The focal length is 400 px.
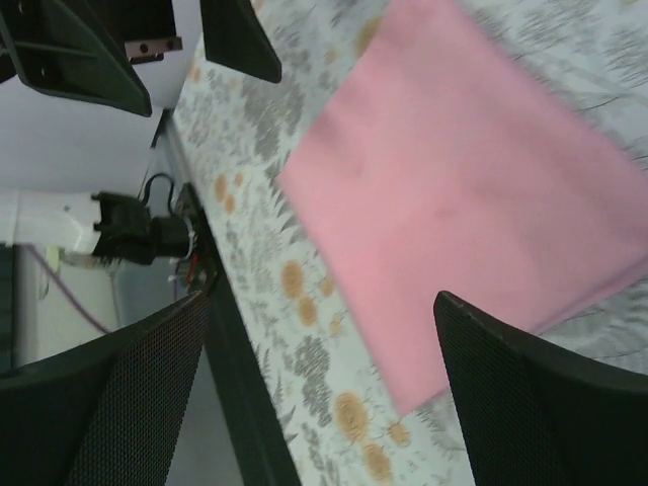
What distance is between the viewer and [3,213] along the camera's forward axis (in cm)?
43.5

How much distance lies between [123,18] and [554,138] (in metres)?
0.27

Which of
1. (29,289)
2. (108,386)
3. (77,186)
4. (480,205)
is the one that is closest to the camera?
(108,386)

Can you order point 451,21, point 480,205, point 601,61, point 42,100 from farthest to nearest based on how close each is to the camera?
point 42,100, point 451,21, point 480,205, point 601,61

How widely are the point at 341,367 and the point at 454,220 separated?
0.551ft

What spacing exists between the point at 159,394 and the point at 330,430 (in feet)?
0.96

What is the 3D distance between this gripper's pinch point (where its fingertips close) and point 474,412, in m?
0.06

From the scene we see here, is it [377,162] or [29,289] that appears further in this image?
[29,289]

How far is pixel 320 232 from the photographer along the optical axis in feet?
1.23

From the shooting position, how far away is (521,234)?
238 mm

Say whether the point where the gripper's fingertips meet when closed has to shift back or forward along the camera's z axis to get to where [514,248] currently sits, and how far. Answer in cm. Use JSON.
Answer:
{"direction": "forward", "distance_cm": 9.2}

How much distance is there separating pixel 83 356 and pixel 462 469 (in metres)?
0.26

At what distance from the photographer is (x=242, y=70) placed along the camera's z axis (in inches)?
10.19

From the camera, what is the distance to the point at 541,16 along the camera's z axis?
0.765 ft

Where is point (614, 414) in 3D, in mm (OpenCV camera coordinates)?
(42, 24, 57)

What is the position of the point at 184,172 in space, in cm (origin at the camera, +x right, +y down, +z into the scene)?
(-23.6, -12.7, 67.2)

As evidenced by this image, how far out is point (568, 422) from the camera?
0.07m

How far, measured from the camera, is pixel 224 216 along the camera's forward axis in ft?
1.80

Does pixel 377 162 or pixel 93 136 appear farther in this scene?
pixel 93 136

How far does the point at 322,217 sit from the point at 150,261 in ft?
1.02

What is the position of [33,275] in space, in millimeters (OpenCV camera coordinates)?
(-1782, 175, 2413)

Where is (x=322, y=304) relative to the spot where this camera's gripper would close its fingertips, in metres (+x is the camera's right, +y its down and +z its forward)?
(0.000, 0.035, 0.230)

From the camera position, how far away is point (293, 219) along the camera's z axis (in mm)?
421

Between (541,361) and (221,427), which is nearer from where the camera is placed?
(541,361)

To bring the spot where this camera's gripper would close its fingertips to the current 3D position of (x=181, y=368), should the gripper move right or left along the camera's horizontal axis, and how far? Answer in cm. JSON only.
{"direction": "left", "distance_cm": 4.2}

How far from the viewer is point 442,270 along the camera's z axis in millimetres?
277
